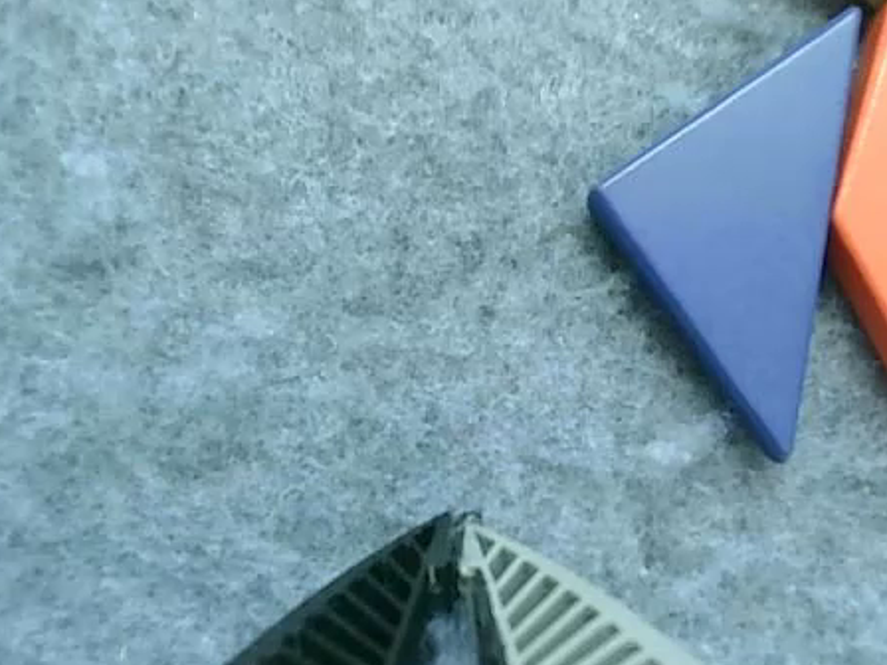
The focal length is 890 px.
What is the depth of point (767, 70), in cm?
12.5
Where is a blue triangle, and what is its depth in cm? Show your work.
Pixel: (719, 214)
Edges: (591, 198), (826, 236)
Size in the image = sqrt((826 - 591)^2 + (236 - 198)^2) = 238 px
Actual size ≈ 3.3 cm
Depth = focal length * actual size / size in the image = 890 * 3.3 / 238 = 12.3 cm
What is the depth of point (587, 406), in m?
0.13
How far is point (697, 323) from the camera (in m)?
0.12
